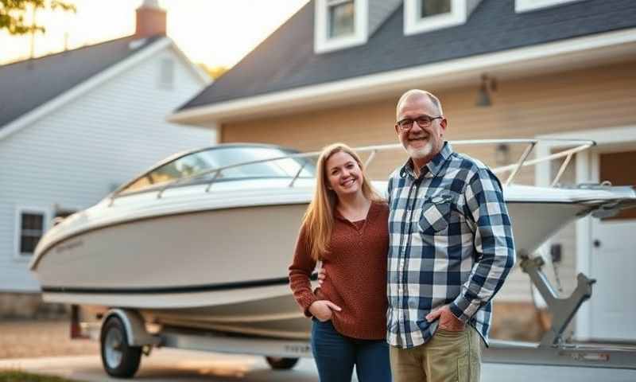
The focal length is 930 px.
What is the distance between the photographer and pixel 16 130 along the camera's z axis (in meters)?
20.3

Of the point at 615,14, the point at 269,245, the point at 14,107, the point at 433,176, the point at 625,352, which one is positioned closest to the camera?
the point at 433,176

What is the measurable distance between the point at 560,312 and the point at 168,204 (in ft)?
11.6

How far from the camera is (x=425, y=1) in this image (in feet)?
41.3

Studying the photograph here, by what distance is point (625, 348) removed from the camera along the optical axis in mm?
5875

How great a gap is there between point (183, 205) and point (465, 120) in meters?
4.81

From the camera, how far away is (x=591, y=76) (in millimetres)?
10422

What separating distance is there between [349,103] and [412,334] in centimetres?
965

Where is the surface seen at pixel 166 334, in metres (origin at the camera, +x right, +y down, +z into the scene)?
(-1.45, 1.37, 8.91)

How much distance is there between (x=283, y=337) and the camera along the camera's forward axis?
26.2ft

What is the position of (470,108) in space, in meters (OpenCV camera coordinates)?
(1.90, -1.03, 11.63)

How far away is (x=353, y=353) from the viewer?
400 cm

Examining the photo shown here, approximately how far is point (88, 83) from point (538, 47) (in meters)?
13.8

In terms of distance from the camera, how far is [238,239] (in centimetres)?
764

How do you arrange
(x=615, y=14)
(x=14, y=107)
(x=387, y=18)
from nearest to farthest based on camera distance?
1. (x=615, y=14)
2. (x=387, y=18)
3. (x=14, y=107)

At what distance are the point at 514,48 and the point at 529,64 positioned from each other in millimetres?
247

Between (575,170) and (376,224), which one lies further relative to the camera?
(575,170)

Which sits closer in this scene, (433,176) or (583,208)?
(433,176)

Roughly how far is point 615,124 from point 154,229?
517 centimetres

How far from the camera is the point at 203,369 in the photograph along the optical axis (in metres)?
10.1

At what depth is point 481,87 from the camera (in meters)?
11.2

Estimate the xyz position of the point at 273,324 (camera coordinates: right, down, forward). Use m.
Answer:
(-0.38, 1.15, 8.05)

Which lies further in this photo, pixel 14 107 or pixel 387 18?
pixel 14 107
